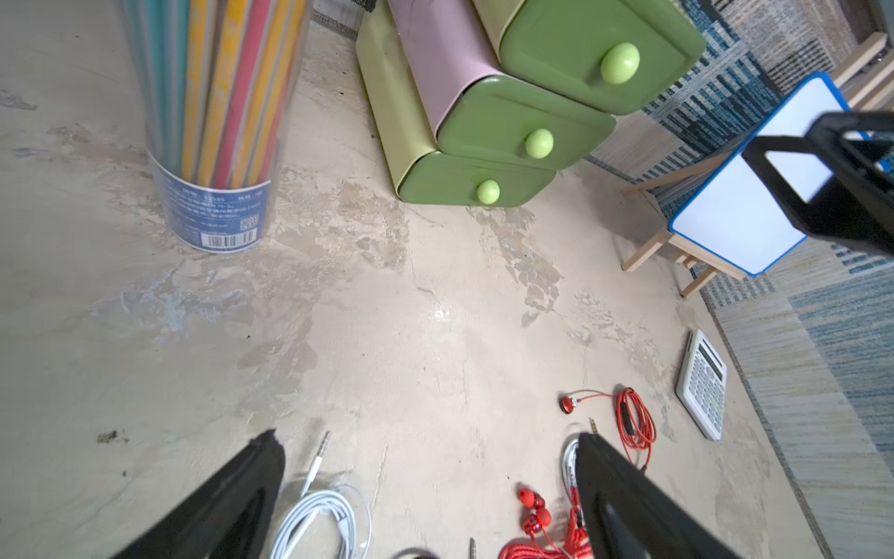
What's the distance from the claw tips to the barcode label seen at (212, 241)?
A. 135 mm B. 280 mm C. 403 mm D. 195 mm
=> D
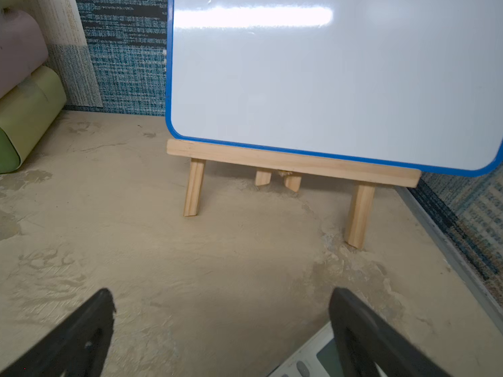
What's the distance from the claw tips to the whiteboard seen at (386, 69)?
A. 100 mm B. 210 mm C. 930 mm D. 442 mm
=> B
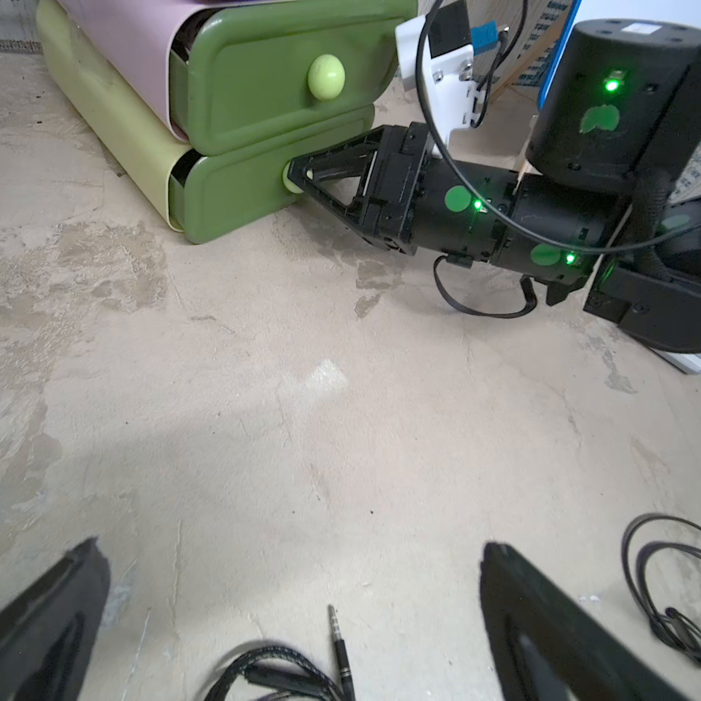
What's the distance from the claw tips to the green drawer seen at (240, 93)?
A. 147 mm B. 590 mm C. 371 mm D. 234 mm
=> D
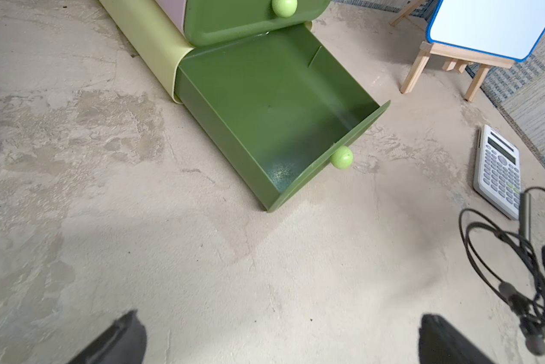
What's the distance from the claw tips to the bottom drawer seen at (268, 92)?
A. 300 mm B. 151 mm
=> A
